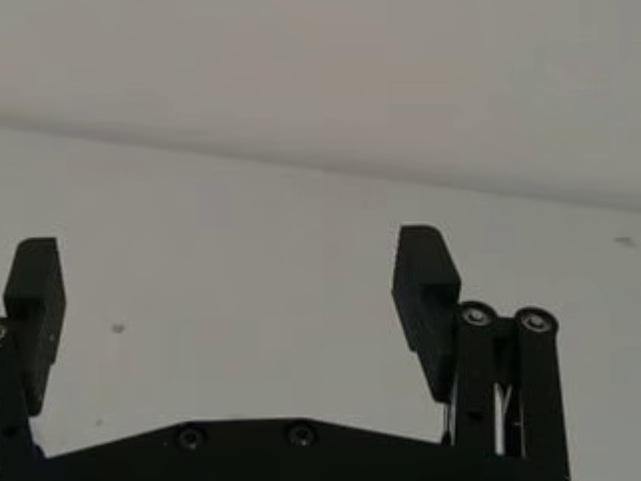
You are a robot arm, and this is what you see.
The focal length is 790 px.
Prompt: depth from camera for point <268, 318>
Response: 37.6cm

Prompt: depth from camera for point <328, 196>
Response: 45.5cm

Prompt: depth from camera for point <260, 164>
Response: 47.2cm

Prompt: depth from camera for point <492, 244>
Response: 43.5cm

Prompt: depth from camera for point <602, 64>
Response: 42.3cm

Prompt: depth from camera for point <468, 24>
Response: 41.5cm

